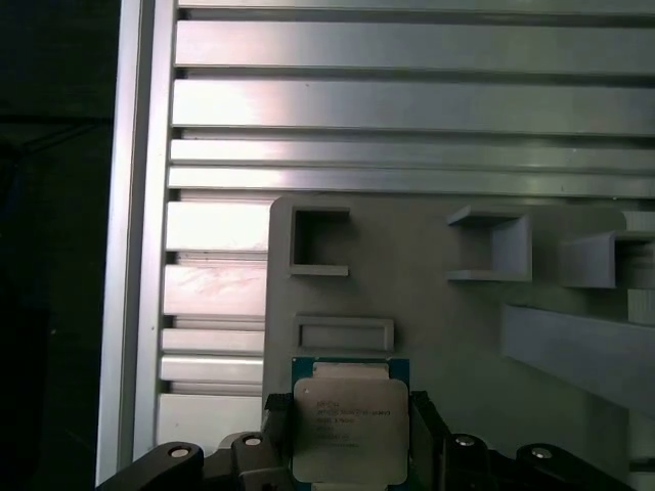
<question>Please tell me the depth of the spot at [534, 308] as seen from the camera. [cm]</question>
<answer>21.9</answer>
<question>whats closer to the camera the spot at [329, 277] or the spot at [624, 404]</question>
<answer>spot at [624, 404]</answer>
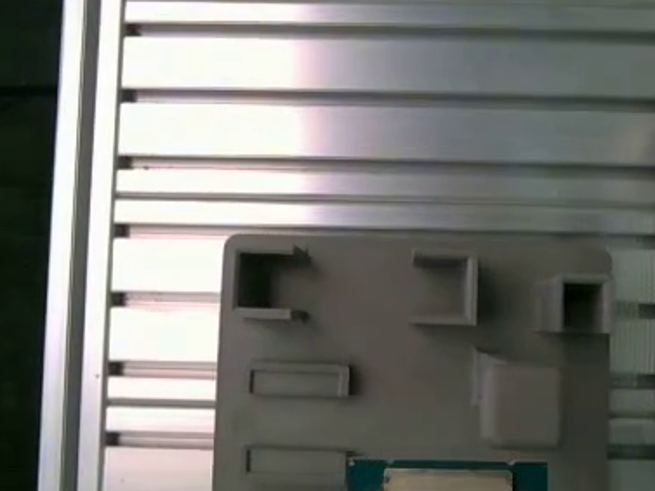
<question>Please tell me the depth of the spot at [534, 179] as seen from the camera. [cm]</question>
<answer>38.9</answer>
<question>whats closer to the camera the spot at [296, 144] or the spot at [452, 469]</question>
<answer>spot at [452, 469]</answer>
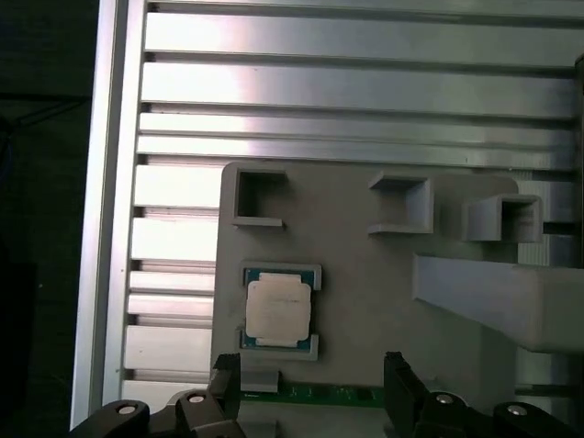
<question>Please tell me the depth of the spot at [465, 296] as seen from the camera. [cm]</question>
<answer>18.4</answer>
<question>whats closer to the camera the spot at [78, 88] or the spot at [300, 89]</question>
<answer>spot at [300, 89]</answer>
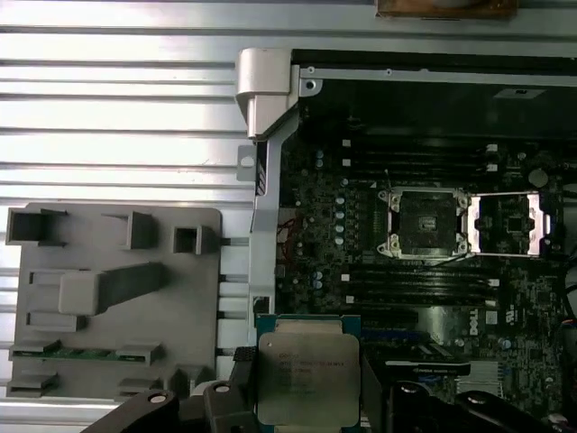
<question>Please tell me the depth of the spot at [138, 278] as seen from the camera. [cm]</question>
<answer>33.1</answer>
<question>whats closer to the camera the spot at [354, 381] or the spot at [535, 109]</question>
<answer>spot at [354, 381]</answer>
